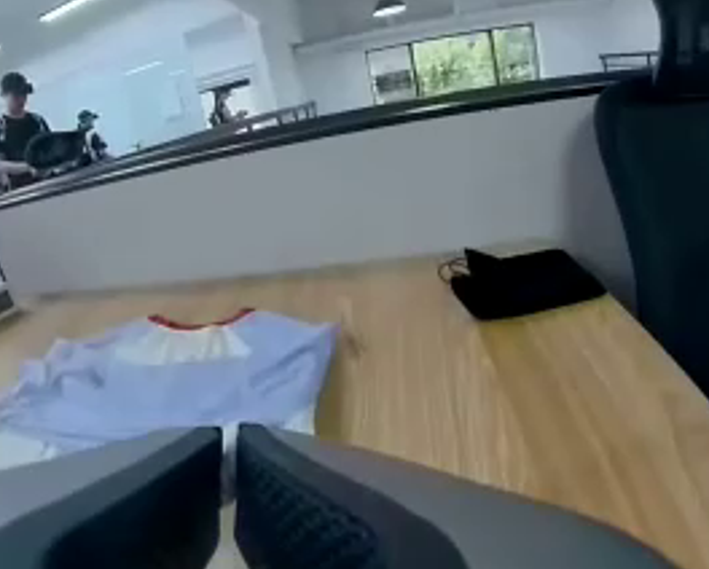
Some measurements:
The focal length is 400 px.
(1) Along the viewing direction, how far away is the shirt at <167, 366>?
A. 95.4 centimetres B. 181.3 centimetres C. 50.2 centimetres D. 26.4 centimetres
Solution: C. 50.2 centimetres
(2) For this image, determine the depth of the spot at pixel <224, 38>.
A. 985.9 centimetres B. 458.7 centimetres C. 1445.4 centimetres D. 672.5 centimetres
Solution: B. 458.7 centimetres
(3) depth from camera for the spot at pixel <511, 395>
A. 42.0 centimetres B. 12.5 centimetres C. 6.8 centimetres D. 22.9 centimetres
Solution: A. 42.0 centimetres
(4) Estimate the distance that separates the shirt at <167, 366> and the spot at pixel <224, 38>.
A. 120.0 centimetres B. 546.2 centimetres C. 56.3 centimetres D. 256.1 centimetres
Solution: B. 546.2 centimetres
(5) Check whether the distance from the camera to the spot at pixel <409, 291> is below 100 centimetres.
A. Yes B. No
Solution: A. Yes
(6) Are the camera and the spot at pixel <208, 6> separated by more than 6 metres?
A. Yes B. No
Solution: B. No
